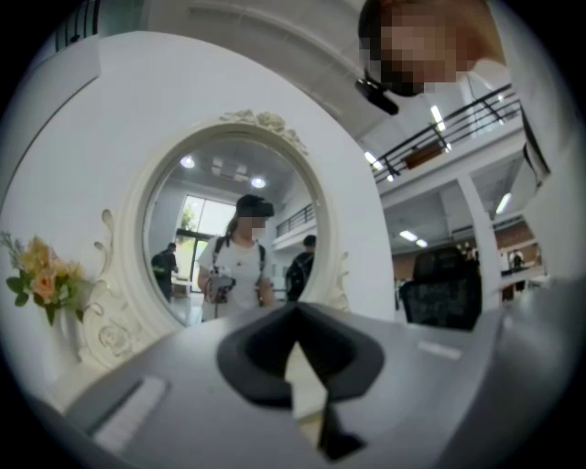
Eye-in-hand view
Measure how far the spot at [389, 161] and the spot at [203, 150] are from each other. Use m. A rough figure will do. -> ~3.54 metres
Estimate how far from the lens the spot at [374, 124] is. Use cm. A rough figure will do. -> ~285 centimetres
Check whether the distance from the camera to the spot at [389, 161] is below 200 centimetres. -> no
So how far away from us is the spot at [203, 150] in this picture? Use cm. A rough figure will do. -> ~30 centimetres
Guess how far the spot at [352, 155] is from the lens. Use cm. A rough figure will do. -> ~75 centimetres
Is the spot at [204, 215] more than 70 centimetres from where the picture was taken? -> no
